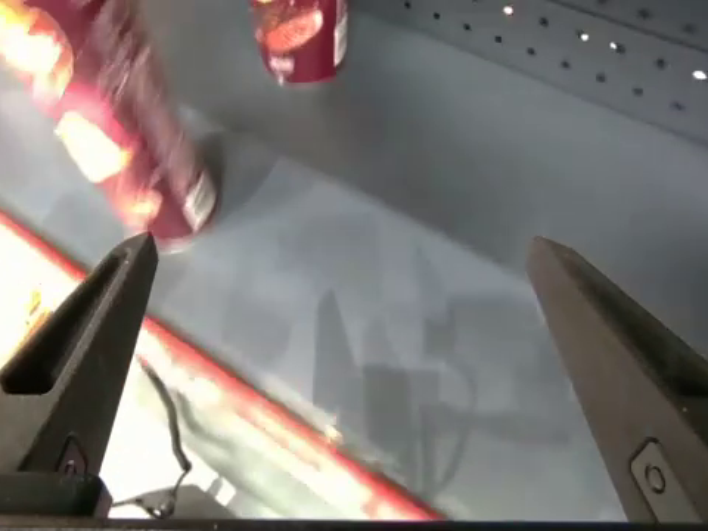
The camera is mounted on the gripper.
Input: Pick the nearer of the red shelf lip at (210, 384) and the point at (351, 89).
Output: red shelf lip at (210, 384)
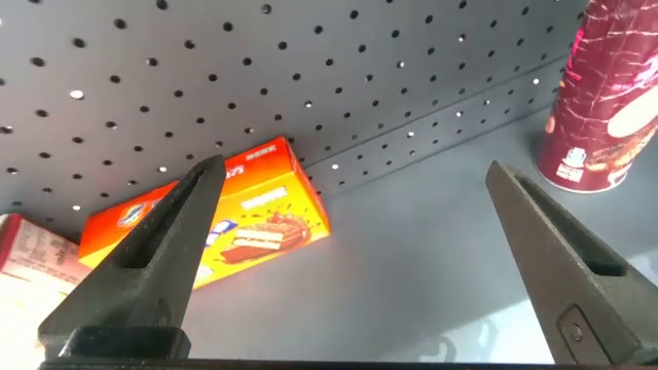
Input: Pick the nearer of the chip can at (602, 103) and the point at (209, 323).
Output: chip can at (602, 103)
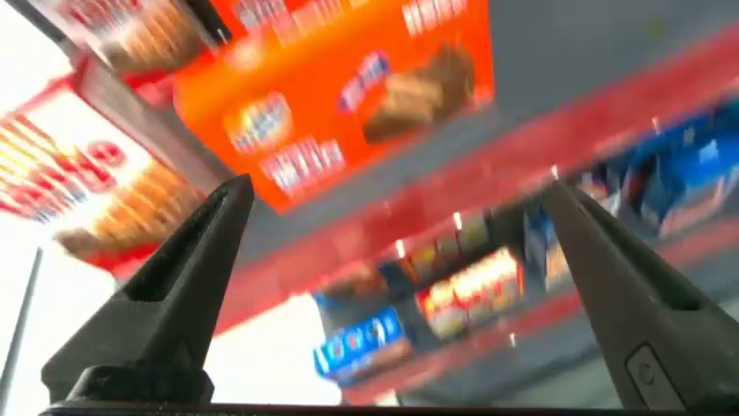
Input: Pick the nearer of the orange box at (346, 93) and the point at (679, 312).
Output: point at (679, 312)
